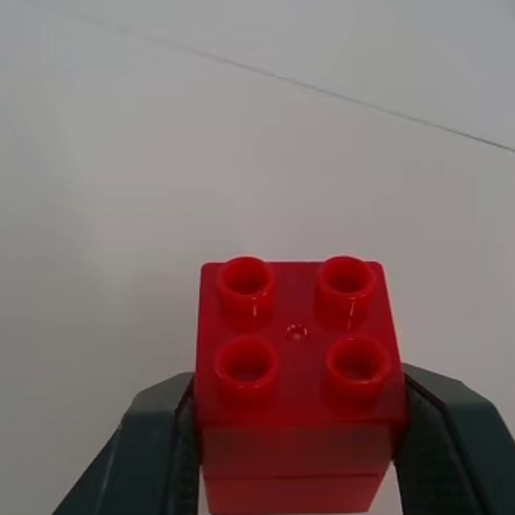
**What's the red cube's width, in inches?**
approximately 1.2 inches

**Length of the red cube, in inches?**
approximately 1.7 inches

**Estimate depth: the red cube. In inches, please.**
approximately 3.4 inches

